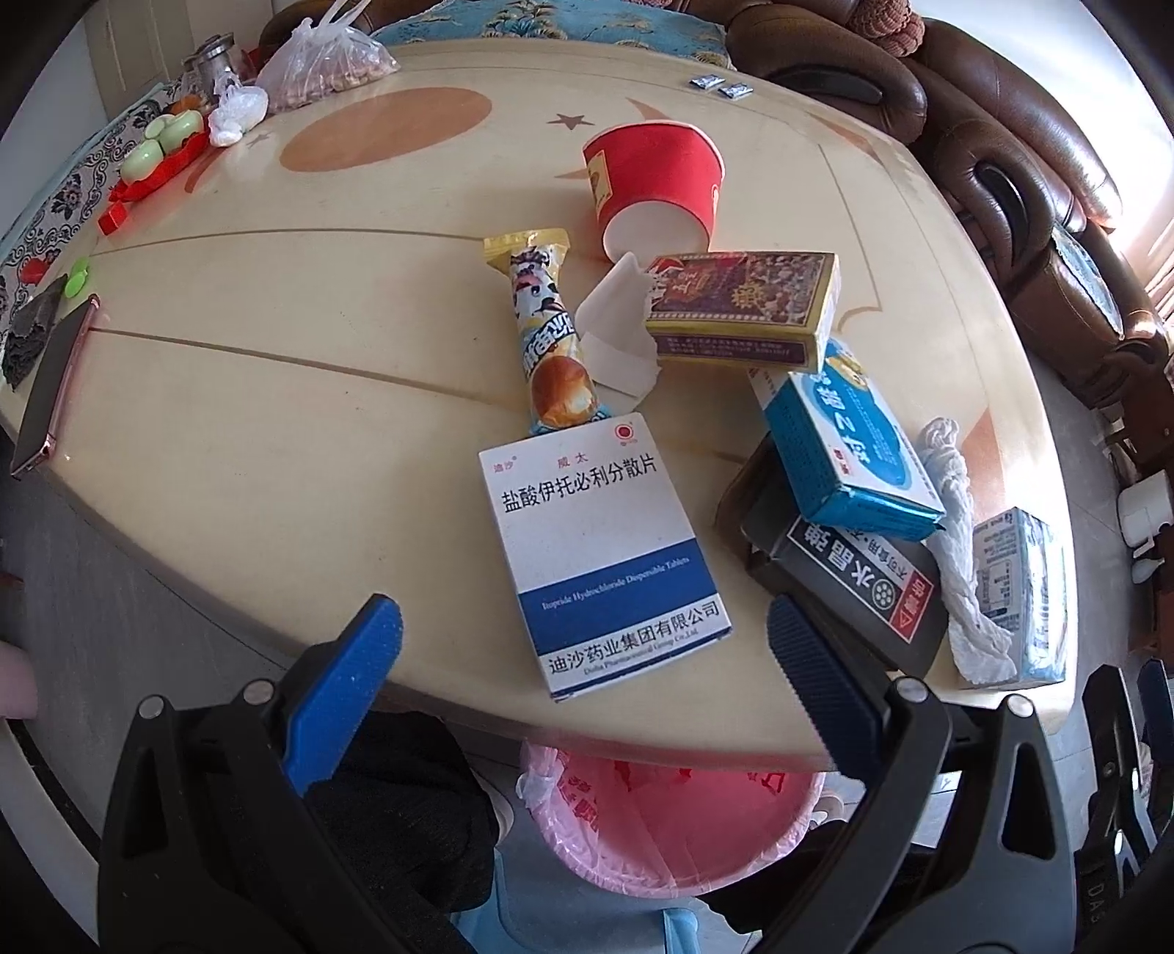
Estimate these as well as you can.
Q: For a robot that picked up the snack wrapper at 547,332, which way would it carry it to reach the gold-brown box at 742,306, left or right in the frame?
[A] right [B] left
A: [A] right
Q: Can you tell me if the tipped red paper cup at 652,194 is right or left of the black box at 845,579 in this shot?
[A] left [B] right
A: [A] left
Q: In image coordinates, is the tipped red paper cup at 652,194 located right or left of the crumpled tissue at 960,558?
[A] right [B] left
A: [B] left
Q: To be at the gold-brown box at 742,306, must the pink-lined bin at 676,814 go farther from the camera or closer to it?
[A] farther [B] closer
A: [B] closer
